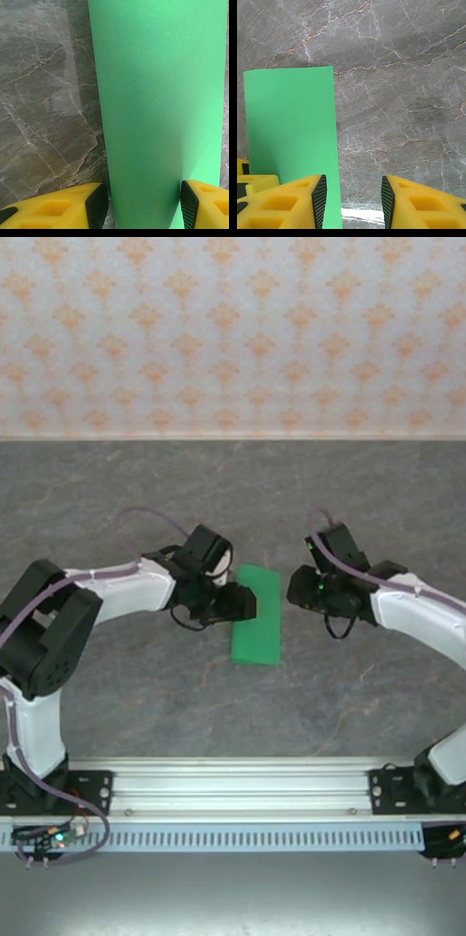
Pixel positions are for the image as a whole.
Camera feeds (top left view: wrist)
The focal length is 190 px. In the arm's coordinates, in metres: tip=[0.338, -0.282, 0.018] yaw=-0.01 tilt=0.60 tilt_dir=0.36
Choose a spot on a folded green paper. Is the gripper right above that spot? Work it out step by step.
Folded green paper: pixel (160, 107)
Spot straight below the gripper: (141, 188)
Offset right in the picture ~ 0.005 m
Offset up in the picture ~ 0.041 m
Picture right, in the arm's axes = (cos(yaw), sin(yaw)) = (cos(-0.01), sin(-0.01)) = (1.000, -0.010)
Picture up, in the arm's axes = (-sin(yaw), cos(yaw)) = (0.010, 1.000)
Move = offset right * picture right + offset up * picture up = 0.005 * (1.000, -0.010) + 0.041 * (0.010, 1.000) = (0.005, 0.041) m
Target = tip + move = (0.338, -0.282) + (0.005, 0.041) = (0.343, -0.241) m
Length of the move = sqrt(0.005**2 + 0.041**2) = 0.041 m
Lined up (within 0.02 m)? 0.041 >= 0.02, so no
